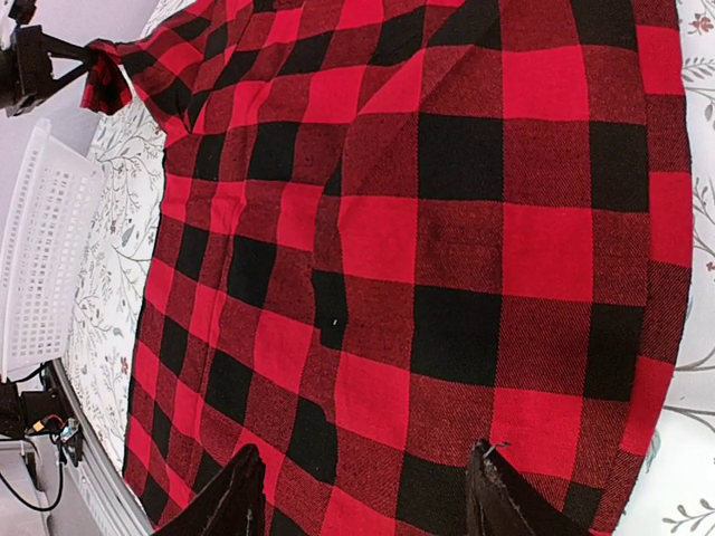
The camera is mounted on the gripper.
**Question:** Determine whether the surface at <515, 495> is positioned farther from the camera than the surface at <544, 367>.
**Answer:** no

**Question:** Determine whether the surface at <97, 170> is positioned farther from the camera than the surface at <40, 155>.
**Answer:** yes

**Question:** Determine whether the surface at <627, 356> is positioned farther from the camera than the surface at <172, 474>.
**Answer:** no

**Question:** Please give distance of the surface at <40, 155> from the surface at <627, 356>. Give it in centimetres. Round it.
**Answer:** 52

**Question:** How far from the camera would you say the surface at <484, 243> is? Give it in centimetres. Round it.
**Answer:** 15

